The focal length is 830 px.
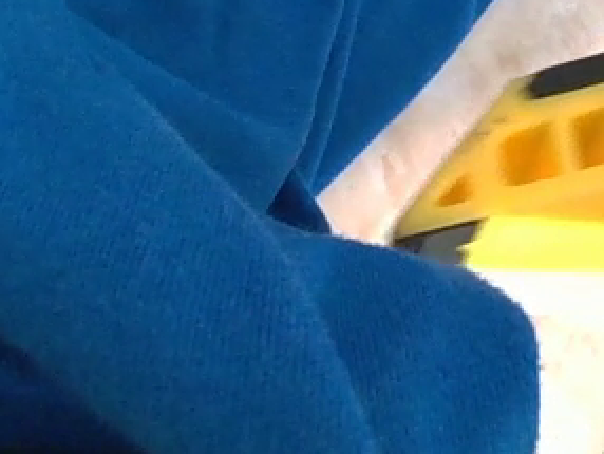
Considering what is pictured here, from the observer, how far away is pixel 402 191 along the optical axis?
0.305 meters

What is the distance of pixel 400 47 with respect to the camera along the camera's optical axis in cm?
30.6

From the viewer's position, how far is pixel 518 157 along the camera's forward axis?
0.144 meters

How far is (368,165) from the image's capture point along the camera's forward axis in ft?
0.972

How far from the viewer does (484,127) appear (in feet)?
0.473

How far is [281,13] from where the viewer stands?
243 millimetres

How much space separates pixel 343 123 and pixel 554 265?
0.130 metres

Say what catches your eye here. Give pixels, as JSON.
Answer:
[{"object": "t-shirt", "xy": [144, 96]}]

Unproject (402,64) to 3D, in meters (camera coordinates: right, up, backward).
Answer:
(0.038, 0.061, -0.306)

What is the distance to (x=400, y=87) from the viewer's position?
0.304 m

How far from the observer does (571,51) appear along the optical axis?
1.325 feet

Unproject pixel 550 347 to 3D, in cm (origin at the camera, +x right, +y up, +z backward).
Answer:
(10.9, -5.3, -35.5)

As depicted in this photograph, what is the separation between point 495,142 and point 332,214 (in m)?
0.142
